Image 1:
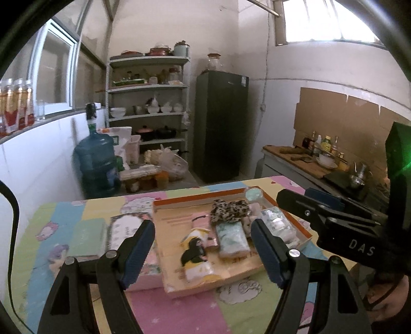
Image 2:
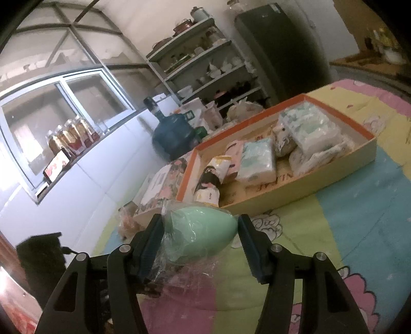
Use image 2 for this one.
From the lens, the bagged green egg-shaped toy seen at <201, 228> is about 0.09 m away.
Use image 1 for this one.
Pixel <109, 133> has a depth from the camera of 1.05 m.
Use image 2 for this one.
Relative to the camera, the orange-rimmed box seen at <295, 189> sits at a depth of 0.15 m.
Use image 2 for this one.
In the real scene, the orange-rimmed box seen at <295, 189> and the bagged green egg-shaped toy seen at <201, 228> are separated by 0.11 m, point to point.
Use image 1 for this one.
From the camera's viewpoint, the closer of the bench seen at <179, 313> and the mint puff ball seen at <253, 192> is the bench.
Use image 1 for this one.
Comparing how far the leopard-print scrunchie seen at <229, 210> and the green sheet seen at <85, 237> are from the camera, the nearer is the green sheet.
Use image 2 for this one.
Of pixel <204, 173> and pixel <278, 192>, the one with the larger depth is pixel <204, 173>.
